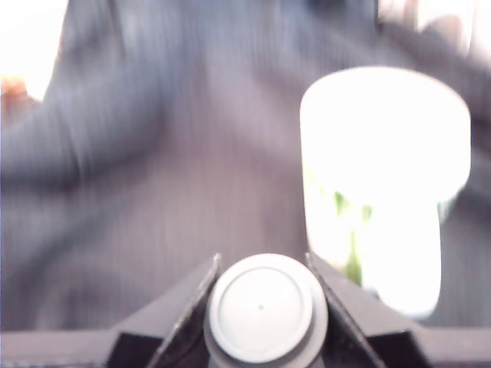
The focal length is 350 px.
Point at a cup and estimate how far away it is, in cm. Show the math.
Pixel: (266, 318)
Edge pixels: (207, 310), (327, 310)
Apparent size = 327 - 207 = 120 px
Actual size ~ 3.2 cm
Distance from the camera = focal length * actual size / apparent size = 350 * 3.2 / 120 = 9.3 cm
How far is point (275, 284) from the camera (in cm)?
9.8
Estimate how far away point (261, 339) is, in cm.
8.7
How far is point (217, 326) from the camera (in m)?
0.089
